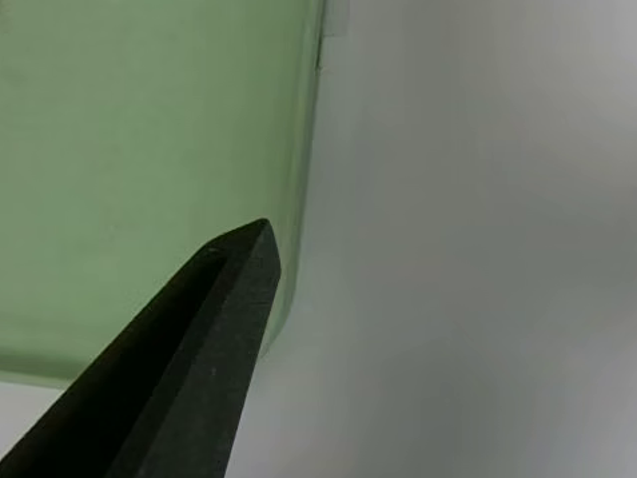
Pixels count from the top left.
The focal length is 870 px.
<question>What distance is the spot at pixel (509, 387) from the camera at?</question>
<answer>Approximately 241 mm.</answer>
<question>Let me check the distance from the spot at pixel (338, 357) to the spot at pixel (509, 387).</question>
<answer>About 51 mm.</answer>
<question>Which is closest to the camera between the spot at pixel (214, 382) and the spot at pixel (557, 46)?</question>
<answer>The spot at pixel (214, 382) is nearer.</answer>
